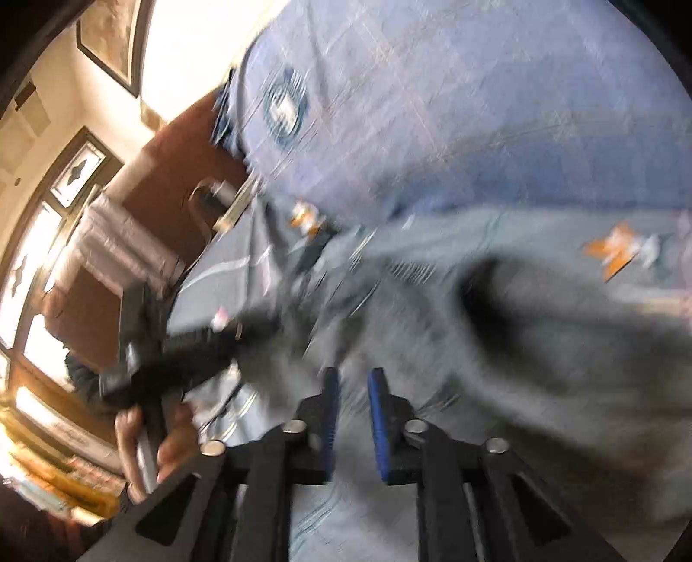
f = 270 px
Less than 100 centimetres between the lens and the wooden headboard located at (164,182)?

yes

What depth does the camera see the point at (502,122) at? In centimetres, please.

~20.7 centimetres

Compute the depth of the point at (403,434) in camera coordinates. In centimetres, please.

~7.5 centimetres

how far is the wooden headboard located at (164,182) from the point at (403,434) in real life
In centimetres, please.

~79.9 centimetres

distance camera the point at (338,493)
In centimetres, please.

~19.8 centimetres

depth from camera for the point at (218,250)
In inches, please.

~22.5 inches

